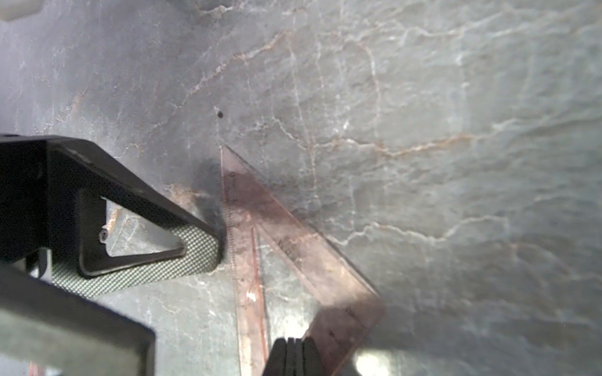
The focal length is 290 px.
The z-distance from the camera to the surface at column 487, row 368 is 7.4 centimeters.
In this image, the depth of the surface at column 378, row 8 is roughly 9.3 centimeters.
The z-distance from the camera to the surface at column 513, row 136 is 7.4 centimeters.
